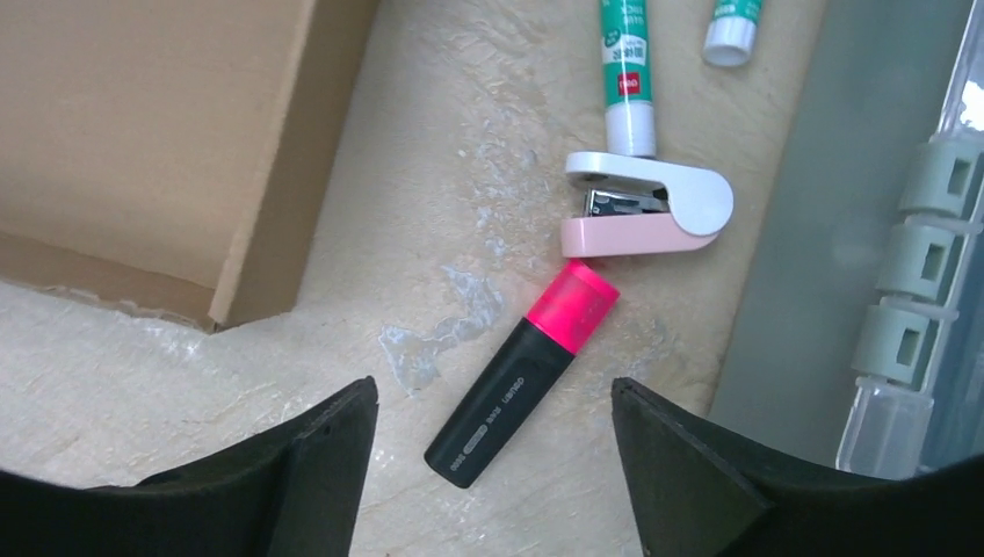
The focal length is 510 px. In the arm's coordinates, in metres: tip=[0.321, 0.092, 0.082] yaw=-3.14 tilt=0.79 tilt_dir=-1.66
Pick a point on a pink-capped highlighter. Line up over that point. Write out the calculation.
Pink-capped highlighter: at (522, 371)
Spot straight below the gripper: (481, 341)
Gap right in the image: about 0.016 m
Gap up in the image: about -0.011 m
Image right, in the arm's axes = (cos(yaw), sin(yaw)) = (cos(-3.14), sin(-3.14)) = (-1.000, -0.002)
Image up, in the arm's axes = (-sin(yaw), cos(yaw)) = (0.002, -1.000)
Move = gap right * image right + gap up * image up = 0.016 * (-1.000, -0.002) + (-0.011) * (0.002, -1.000) = (-0.016, 0.011) m
Goal = tip + move = (0.321, 0.092) + (-0.016, 0.011) = (0.305, 0.103) m
Length of the move = sqrt((-0.016)^2 + 0.011^2) = 0.019 m
Lined up before moving (within 0.02 m)? 0.019 < 0.02, so yes
